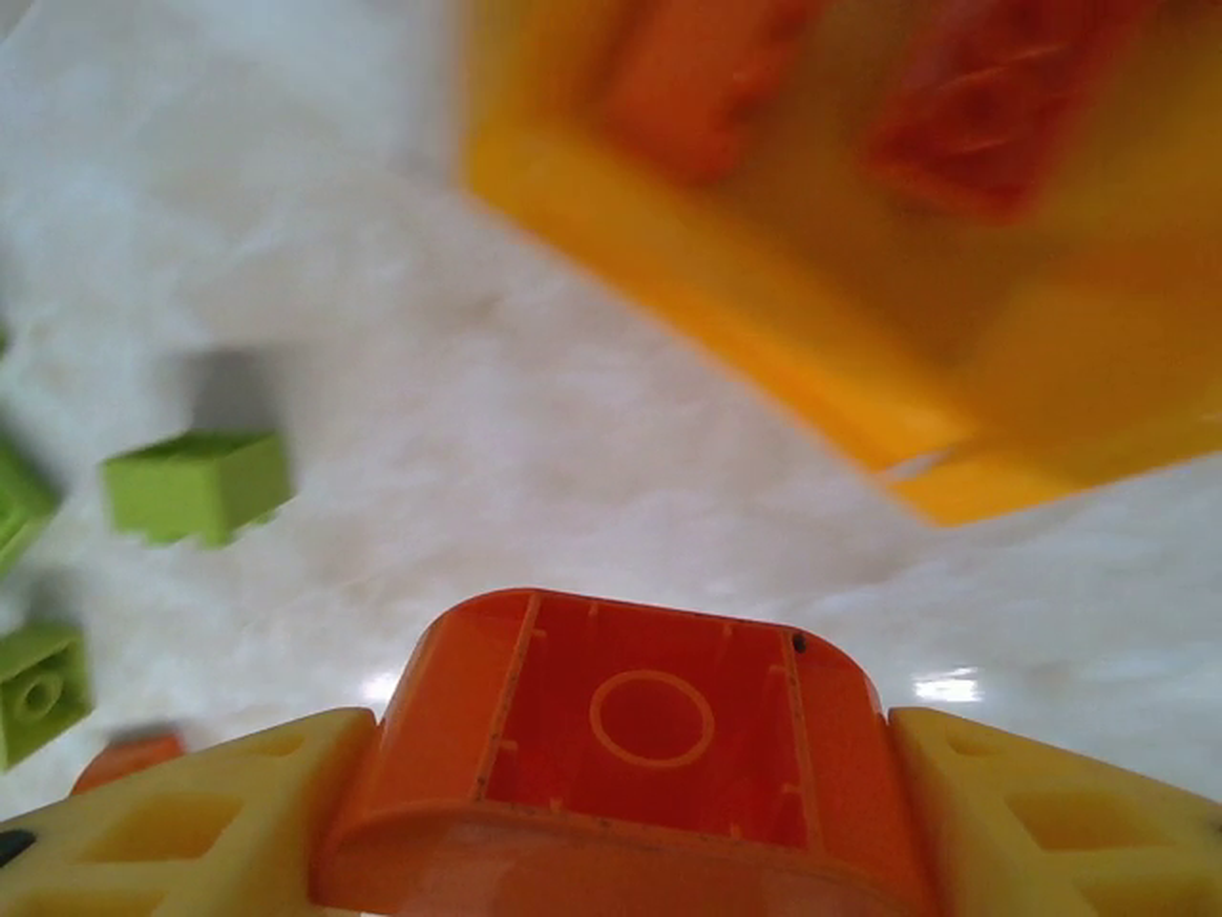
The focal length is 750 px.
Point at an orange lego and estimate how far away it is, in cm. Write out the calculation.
Position in the image: (701, 62)
Edges: (633, 32), (770, 99)
Size in the image = sqrt((770 - 633)^2 + (99 - 32)^2) = 153 px
Real size ≈ 2.9 cm
Depth = focal length * real size / size in the image = 750 * 2.9 / 153 = 14.2 cm
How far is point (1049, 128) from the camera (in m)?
0.133
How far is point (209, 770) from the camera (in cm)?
7.4
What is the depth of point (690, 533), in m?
0.194
